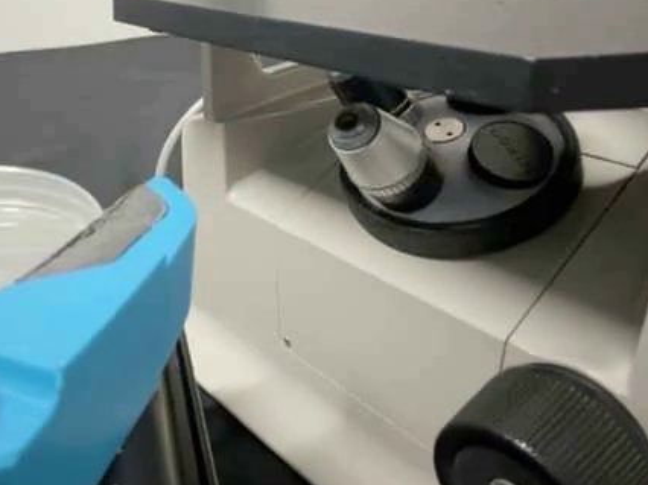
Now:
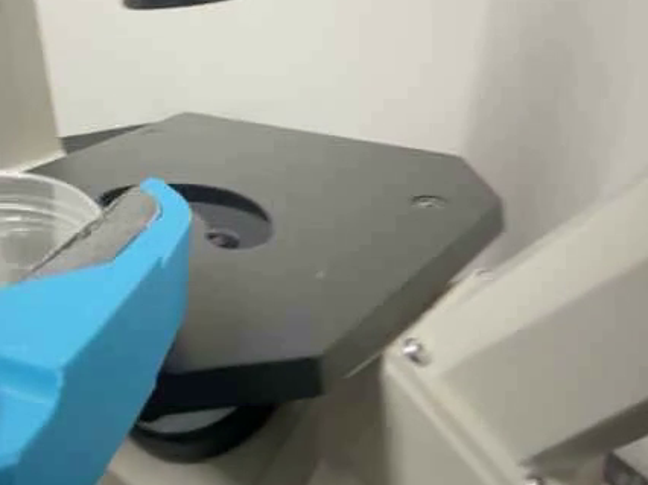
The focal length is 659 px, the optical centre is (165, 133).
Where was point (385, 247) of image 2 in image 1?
out of view
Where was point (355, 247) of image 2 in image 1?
out of view
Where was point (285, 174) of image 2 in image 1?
out of view
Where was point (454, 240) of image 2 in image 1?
out of view
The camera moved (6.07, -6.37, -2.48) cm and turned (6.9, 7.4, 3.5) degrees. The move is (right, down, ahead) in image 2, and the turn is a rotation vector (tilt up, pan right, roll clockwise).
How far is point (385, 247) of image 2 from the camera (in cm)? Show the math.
In image 1: out of view, so can't triangulate
Estimated depth ~ 22.0 cm
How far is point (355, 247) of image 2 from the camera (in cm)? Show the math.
In image 1: out of view, so can't triangulate
Estimated depth ~ 22.3 cm
